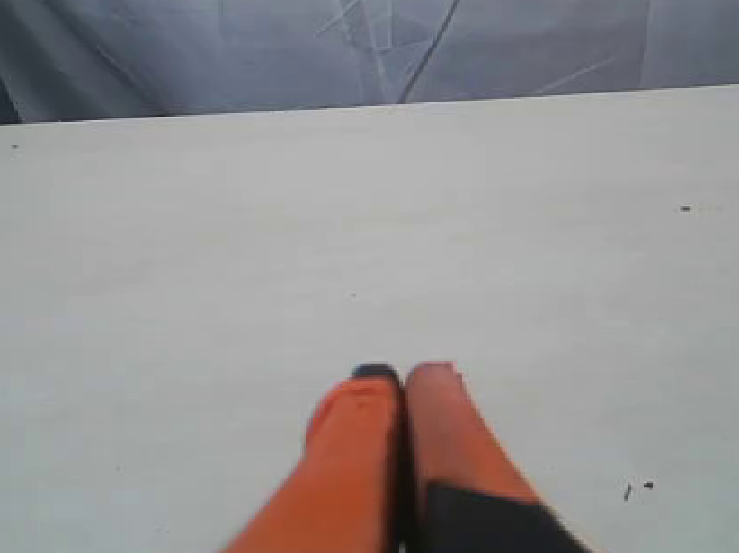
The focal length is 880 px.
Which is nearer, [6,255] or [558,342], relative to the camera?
[558,342]

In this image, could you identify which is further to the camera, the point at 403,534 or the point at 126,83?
the point at 126,83

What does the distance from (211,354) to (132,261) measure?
0.103 m

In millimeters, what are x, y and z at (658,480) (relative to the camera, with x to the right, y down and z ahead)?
(118, 82, 368)

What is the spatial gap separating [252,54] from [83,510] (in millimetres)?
547

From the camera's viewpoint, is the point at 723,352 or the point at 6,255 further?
the point at 6,255

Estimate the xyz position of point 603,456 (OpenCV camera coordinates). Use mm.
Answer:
(98, 75, 379)

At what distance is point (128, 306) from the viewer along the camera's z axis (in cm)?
47.5

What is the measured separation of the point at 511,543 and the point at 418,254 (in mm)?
436

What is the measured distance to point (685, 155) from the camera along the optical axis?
2.002ft

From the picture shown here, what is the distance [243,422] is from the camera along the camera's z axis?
15.76 inches

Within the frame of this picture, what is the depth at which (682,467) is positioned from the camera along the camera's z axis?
0.373m

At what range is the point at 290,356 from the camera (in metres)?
0.438

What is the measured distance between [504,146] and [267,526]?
0.572m

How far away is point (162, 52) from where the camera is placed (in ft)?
2.743

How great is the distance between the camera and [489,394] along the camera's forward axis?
411 millimetres

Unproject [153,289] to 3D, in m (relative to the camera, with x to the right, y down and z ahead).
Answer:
(-0.117, 0.007, 0.487)

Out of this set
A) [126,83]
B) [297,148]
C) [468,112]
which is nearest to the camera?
[297,148]

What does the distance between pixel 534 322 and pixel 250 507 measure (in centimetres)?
17.4

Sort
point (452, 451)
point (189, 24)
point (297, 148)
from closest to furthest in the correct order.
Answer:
point (452, 451) < point (297, 148) < point (189, 24)

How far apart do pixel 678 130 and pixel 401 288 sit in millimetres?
292

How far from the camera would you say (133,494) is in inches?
14.55

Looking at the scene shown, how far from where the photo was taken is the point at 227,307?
0.471 meters
